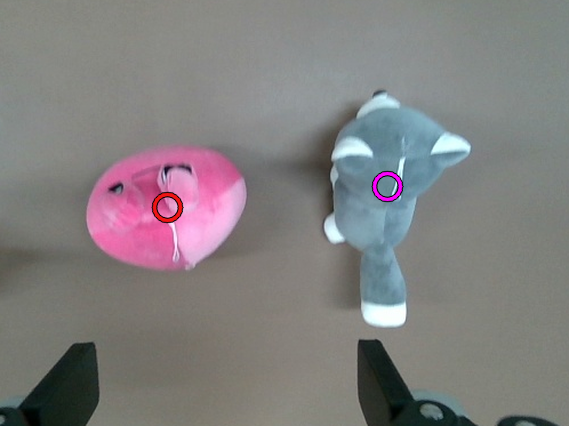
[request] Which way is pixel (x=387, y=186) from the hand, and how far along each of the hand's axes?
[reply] Go 15.1 cm right, 2.6 cm up and 30.4 cm forward.
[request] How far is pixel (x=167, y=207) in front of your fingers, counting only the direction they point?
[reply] 28.5 cm or so.
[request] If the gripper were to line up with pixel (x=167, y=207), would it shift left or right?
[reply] left
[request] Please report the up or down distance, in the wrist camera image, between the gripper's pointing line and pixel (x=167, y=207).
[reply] About 0.7 cm up.
